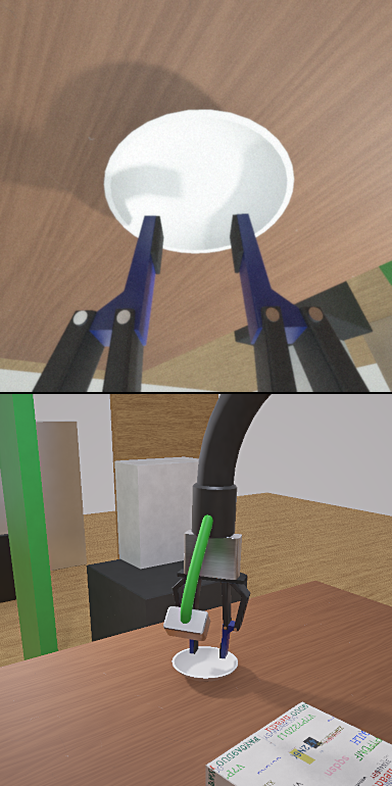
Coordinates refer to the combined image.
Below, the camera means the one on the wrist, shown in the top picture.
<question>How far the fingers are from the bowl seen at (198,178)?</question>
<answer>Roughly 27 mm</answer>
